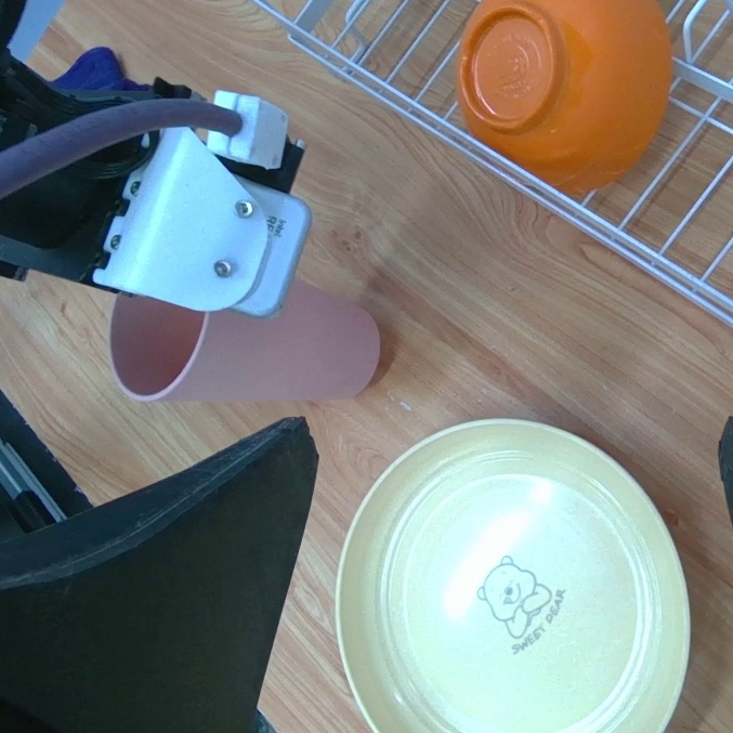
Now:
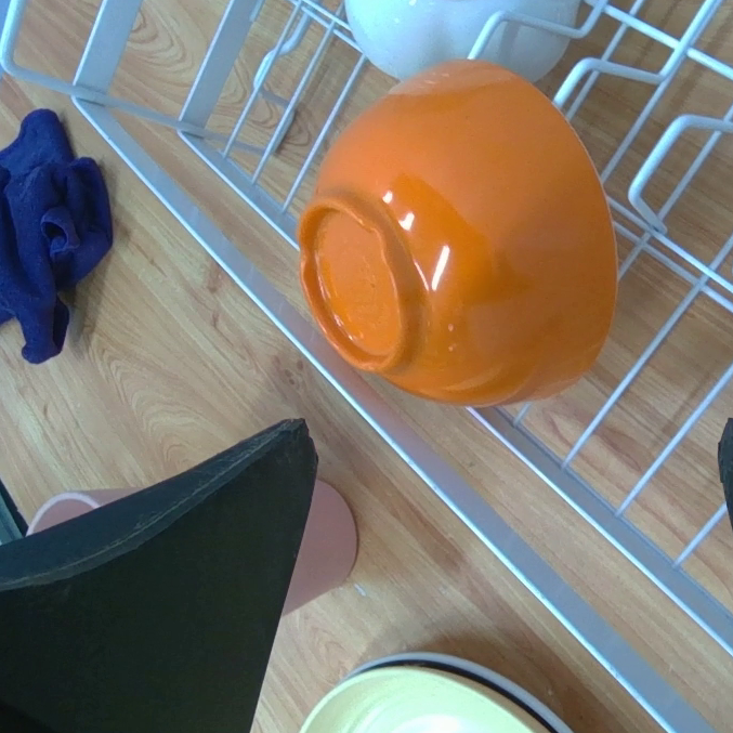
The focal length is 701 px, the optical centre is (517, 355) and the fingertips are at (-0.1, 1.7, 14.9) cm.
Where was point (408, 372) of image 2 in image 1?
[527, 136]
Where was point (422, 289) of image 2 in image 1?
[564, 63]
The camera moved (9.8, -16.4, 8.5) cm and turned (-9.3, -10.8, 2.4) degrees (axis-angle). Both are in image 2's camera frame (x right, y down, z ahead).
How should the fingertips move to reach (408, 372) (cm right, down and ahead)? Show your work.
In image 1: (527, 136)
Lens distortion: small
With the camera's turn undone = (527, 136) rotated by (9.3, 10.8, -2.4) degrees = (654, -6)
Disparity in y = -6 − 372 = -378 px
Pixels from centre = -6 − 355 = -361 px
Depth = (focal length × move down − pixels from centre × move ahead) / disparity = (701 × (-16.4) − (-361) × 8.5) / (-378) = (-11496.4 − (-3068.5)) / (-378) = -8427.9 / (-378) = 22.3 cm
Right of the camera = (x − centre x) × depth / focal length = (408 − 517) × 22.3 / 701 = -3.5 cm
Down from the camera = (y − centre y) × depth / focal length = (372 − 355) × 22.3 / 701 = 0.5 cm
From the fingertips = (right, down, depth) − fingertips = (-3.5, 0.5, 22.3) − (-0.1, 1.7, 14.9) = (-3.4, -1.2, 7.4) cm
Between the fingers? no
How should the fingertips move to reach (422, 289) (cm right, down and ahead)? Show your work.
In image 1: (564, 63)
Lens distortion: small
With the camera's turn undone = (564, 63) rotated by (9.3, 10.8, -2.4) degrees = (694, -99)
Disparity in y = -99 − 289 = -388 px
Pixels from centre = -99 − 355 = -454 px
Depth = (focal length × move down − pixels from centre × move ahead) / disparity = (701 × (-16.4) − (-454) × 8.5) / (-388) = (-11496.4 − (-3859)) / (-388) = -7637.4 / (-388) = 19.7 cm
Right of the camera = (x − centre x) × depth / focal length = (422 − 517) × 19.7 / 701 = -2.7 cm
Down from the camera = (y − centre y) × depth / focal length = (289 − 355) × 19.7 / 701 = -1.9 cm
From the fingertips = (right, down, depth) − fingertips = (-2.7, -1.9, 19.7) − (-0.1, 1.7, 14.9) = (-2.6, -3.6, 4.8) cm
Between the fingers? no
